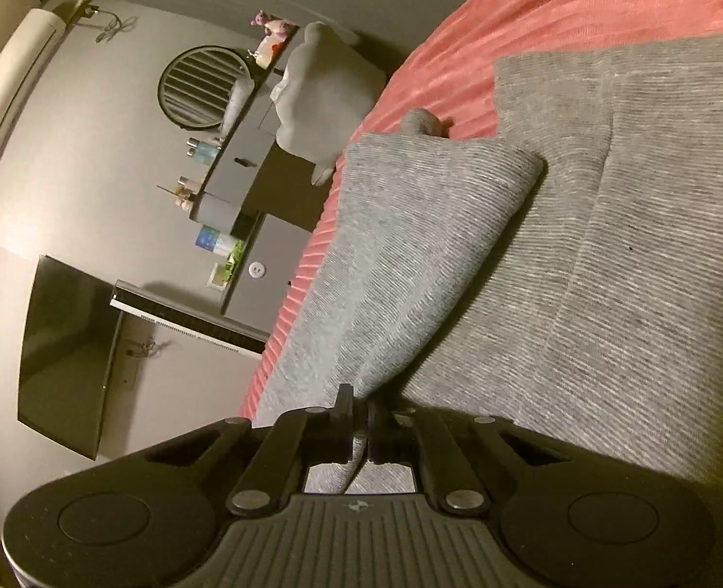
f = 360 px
* **the spot at pixel [178, 393] depth value:** 1.7 m
* **measured depth of the dark screen at [66, 352]:** 1.4 m
* **the spot at pixel [379, 74] camera range:** 1.1 m
* **the spot at pixel [96, 443] depth value:** 1.5 m
